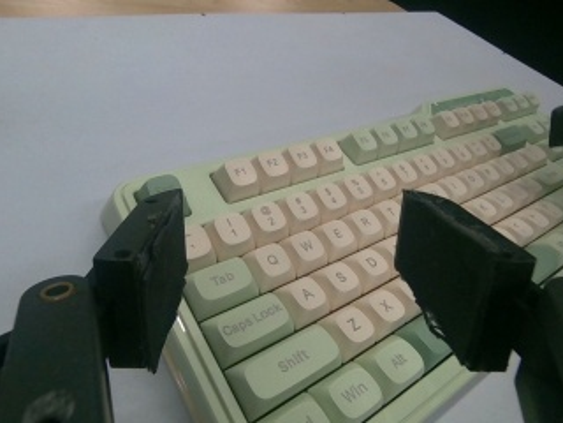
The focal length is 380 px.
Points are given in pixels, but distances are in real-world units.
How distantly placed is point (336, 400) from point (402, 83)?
0.34 meters

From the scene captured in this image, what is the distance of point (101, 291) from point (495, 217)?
0.722 ft

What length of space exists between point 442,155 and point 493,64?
340 mm

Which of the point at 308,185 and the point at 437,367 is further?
the point at 308,185

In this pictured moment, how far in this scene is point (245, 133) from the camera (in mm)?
266

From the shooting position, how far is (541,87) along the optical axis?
18.97 inches

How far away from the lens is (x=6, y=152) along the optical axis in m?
0.20

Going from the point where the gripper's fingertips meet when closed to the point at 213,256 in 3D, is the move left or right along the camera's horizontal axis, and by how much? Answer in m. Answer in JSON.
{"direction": "left", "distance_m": 0.029}

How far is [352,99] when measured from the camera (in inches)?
13.34

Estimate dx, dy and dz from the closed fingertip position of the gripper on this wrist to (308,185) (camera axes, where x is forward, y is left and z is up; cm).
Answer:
(8.8, -1.2, 1.5)

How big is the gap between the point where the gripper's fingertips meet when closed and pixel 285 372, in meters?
0.06

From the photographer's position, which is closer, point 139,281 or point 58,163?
point 139,281

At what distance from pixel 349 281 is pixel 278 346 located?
0.144ft

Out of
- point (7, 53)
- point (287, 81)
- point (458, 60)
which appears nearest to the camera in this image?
point (7, 53)

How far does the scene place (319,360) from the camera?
0.14 m

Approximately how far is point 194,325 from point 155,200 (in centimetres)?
6.1

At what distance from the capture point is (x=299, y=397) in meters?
0.13

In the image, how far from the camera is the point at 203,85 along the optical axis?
11.54 inches

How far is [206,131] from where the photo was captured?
25.7cm

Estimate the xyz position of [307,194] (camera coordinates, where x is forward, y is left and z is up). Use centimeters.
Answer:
(18.5, -1.2, 0.8)

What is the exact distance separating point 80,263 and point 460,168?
0.23 metres

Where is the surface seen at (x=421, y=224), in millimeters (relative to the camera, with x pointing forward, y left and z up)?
(98, -34, -3)

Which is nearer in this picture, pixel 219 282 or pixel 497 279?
pixel 497 279

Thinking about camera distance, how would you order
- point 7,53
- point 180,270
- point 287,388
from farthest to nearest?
point 7,53, point 287,388, point 180,270

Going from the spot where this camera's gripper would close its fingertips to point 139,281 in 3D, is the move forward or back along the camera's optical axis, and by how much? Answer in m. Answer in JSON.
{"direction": "back", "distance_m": 0.044}

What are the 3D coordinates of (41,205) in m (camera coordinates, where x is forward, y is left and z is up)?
(0.181, 0.120, 0.003)

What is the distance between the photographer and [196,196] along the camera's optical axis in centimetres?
17.3
